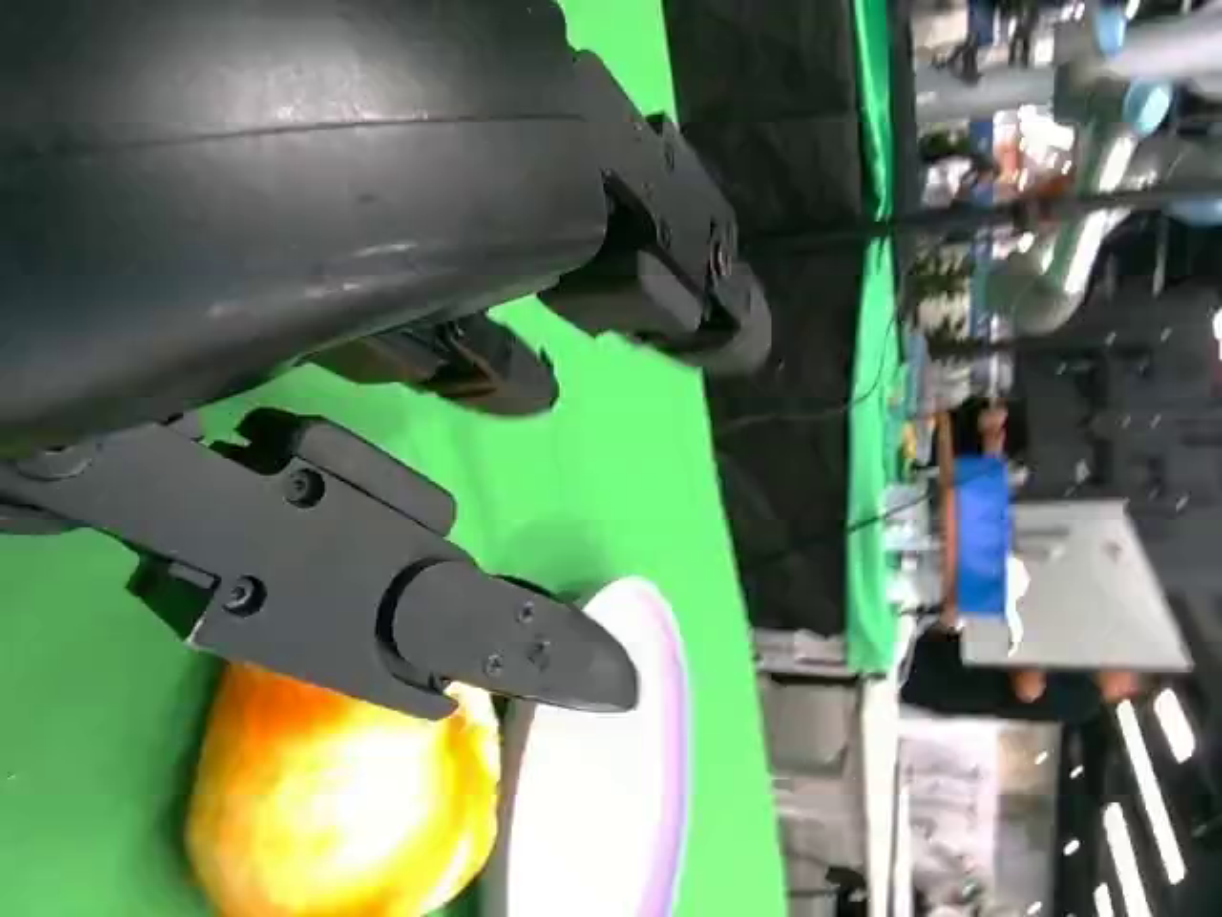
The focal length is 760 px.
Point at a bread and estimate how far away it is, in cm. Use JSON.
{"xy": [335, 805], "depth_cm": 16.0}
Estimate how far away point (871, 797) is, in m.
1.382
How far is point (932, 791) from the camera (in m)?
4.644
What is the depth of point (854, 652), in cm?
115.5
